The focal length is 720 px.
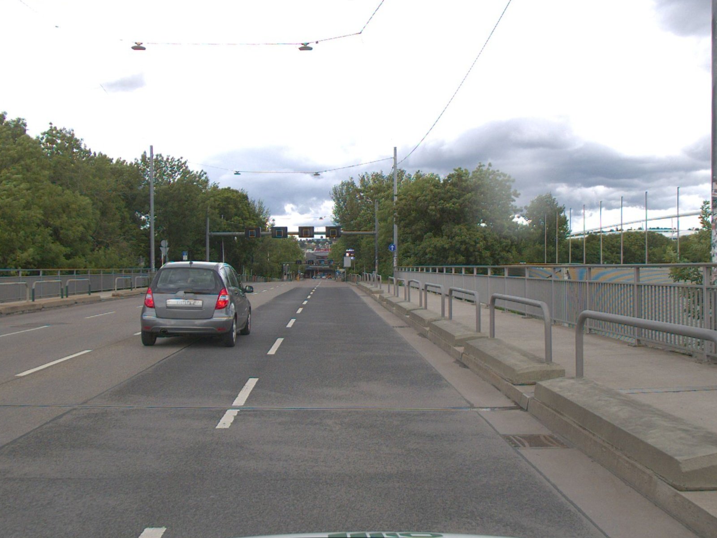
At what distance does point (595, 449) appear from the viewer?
6106 millimetres

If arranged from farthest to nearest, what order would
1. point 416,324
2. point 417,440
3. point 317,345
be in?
point 416,324, point 317,345, point 417,440

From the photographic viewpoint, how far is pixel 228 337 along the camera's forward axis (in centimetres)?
1292

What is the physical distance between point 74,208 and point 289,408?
36.0 meters

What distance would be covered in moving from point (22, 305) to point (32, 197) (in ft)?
25.6

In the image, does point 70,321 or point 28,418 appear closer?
point 28,418

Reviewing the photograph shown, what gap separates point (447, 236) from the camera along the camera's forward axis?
5163cm

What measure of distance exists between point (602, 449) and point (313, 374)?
17.0 feet

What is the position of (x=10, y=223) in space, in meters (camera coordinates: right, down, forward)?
(-17.04, -2.14, 35.10)

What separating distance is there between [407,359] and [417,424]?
16.3 ft

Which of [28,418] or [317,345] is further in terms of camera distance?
[317,345]

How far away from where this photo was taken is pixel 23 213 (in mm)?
36189

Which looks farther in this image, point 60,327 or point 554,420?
point 60,327

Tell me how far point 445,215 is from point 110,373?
46624 mm

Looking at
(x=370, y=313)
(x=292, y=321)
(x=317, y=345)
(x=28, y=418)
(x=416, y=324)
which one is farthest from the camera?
(x=370, y=313)

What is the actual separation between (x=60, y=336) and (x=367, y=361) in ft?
25.6

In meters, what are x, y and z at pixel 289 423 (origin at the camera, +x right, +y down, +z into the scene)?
(-0.68, 1.45, 7.15)

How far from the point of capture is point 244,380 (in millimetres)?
9666

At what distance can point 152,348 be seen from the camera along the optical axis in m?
13.4

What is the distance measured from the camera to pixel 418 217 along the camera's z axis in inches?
2203

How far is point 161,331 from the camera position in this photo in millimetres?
12556

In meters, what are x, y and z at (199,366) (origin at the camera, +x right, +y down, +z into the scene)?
(-2.43, 1.42, 11.03)

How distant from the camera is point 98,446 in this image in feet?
20.2
